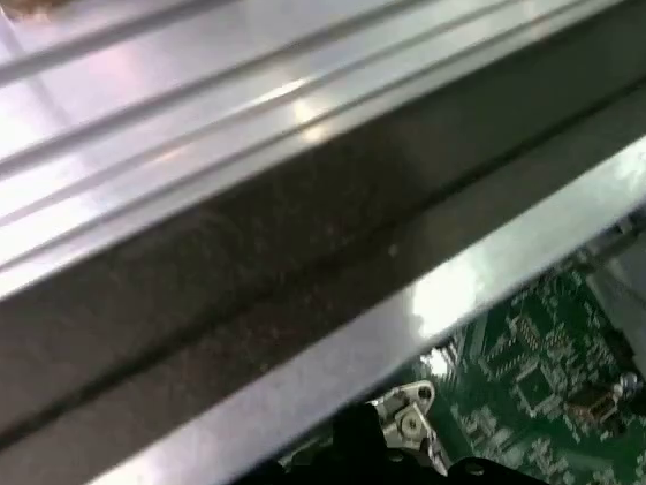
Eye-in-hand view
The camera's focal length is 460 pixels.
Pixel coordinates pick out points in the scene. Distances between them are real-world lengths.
The estimated distance from the point at <541, 301> to the point at <266, 68> is 166 mm.
The point at <548, 479> and the point at <29, 47> are 289 mm apart.
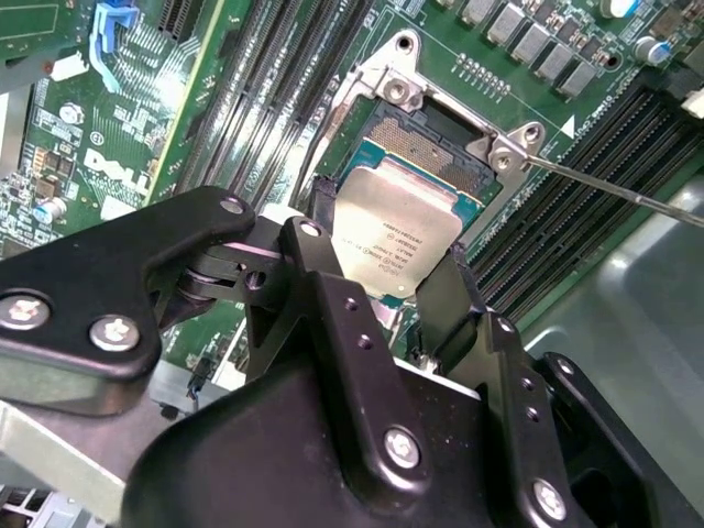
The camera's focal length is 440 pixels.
The estimated distance from the point at <143, 120> to the point at <56, 275> is 114 mm.
The point at <18, 385> and the point at <336, 268> are 63 mm apart.
